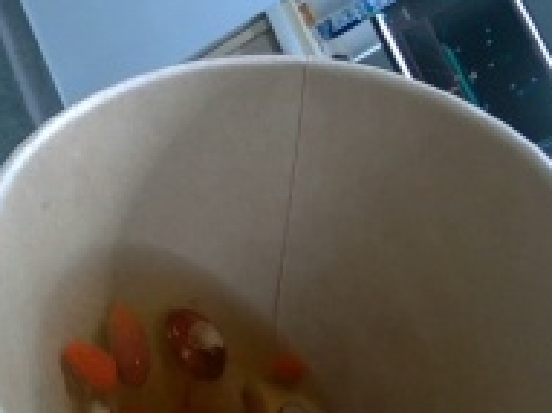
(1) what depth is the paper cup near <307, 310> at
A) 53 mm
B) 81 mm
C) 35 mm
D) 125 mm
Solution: D) 125 mm
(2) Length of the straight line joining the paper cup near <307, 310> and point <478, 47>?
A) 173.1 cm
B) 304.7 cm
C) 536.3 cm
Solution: A) 173.1 cm
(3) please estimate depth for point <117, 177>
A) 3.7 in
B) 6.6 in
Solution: A) 3.7 in
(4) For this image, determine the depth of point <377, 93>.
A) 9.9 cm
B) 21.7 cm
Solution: A) 9.9 cm
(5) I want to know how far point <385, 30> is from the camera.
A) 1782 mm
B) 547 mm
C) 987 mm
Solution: A) 1782 mm
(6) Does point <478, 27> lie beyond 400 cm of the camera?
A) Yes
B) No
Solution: B) No
